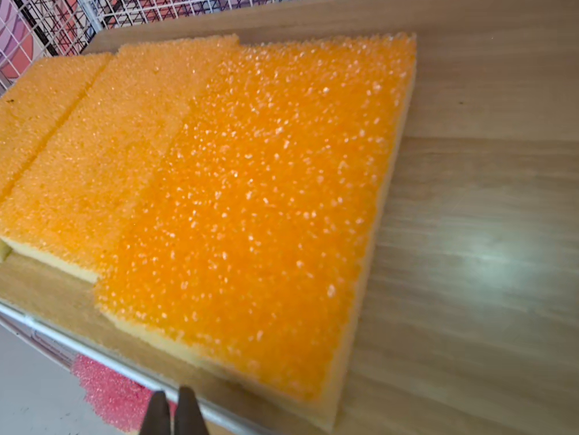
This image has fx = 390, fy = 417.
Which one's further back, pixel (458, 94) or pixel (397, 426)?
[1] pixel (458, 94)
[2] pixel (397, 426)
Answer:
1
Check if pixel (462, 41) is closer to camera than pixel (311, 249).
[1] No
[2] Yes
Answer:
1
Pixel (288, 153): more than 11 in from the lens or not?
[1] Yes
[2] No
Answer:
2
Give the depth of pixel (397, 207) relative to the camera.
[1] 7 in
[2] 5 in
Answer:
2
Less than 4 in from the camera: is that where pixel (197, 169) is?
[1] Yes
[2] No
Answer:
2
